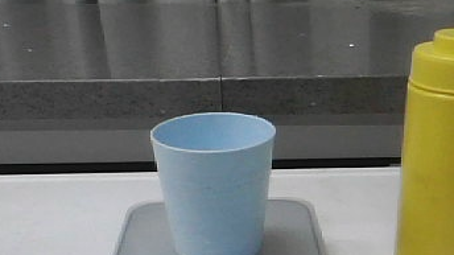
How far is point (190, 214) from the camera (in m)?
0.387
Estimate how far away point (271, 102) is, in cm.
63.7
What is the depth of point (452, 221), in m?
0.408
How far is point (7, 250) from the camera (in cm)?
51.7
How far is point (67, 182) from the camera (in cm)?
64.4
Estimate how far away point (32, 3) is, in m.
1.251
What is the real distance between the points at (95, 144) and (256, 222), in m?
0.322
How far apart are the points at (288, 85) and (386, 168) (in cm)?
13.1
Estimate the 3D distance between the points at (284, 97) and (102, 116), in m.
0.180
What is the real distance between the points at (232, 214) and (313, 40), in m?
0.982
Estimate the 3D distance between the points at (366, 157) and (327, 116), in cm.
6.1
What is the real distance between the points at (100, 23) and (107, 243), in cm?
83.8
